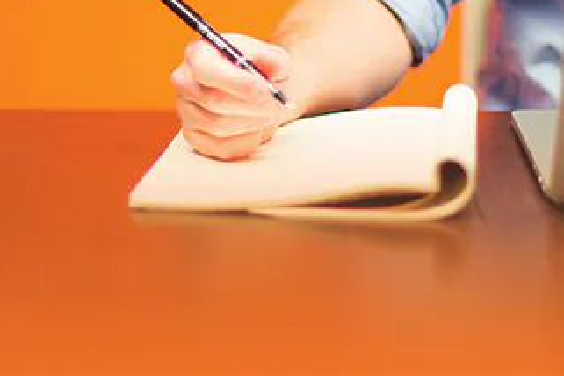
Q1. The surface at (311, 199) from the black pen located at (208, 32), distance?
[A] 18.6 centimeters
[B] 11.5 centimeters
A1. A

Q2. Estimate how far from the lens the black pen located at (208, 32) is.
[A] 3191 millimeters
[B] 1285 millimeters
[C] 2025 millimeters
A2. B

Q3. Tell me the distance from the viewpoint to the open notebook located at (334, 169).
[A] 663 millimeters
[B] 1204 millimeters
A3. B

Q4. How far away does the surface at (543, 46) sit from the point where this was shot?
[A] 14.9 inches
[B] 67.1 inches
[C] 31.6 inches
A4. B

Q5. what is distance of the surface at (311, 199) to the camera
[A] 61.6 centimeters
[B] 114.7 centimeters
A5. B

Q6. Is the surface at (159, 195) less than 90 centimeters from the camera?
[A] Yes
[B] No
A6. B

